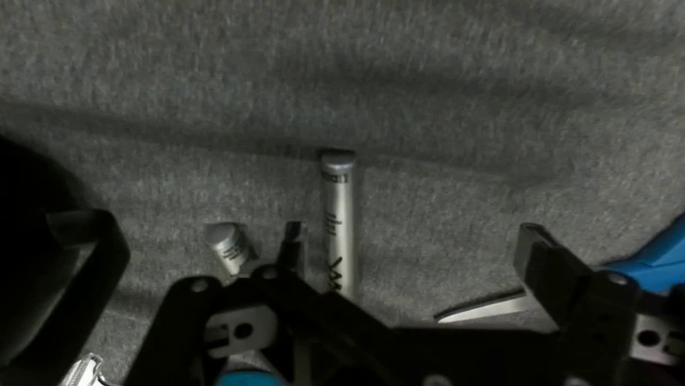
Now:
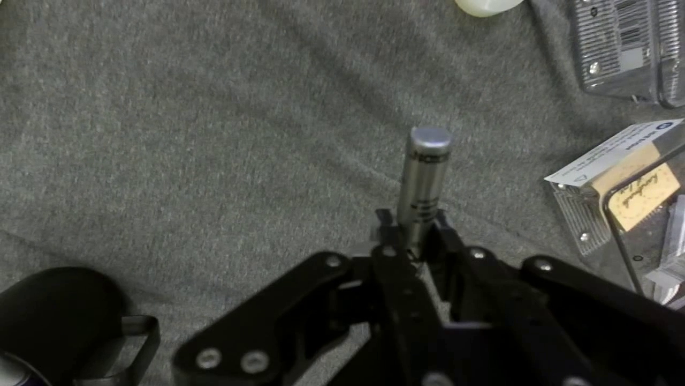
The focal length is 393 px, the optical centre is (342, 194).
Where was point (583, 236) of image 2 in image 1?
out of view
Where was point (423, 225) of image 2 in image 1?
on the gripper
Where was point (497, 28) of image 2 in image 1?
out of view
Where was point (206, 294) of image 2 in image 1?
[211, 165]
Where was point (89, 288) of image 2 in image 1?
out of view
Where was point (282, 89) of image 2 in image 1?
out of view
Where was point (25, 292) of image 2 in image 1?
out of view
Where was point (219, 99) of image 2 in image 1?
out of view
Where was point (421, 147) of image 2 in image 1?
moved
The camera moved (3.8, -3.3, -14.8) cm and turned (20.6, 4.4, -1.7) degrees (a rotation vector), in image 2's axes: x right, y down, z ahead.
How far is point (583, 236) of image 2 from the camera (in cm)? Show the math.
Same point in image 1: out of view, so can't triangulate
Depth ~ 31.4 cm
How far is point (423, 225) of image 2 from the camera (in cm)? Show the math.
Same point in image 1: it moves with the camera, so can't triangulate
Depth ~ 15.2 cm
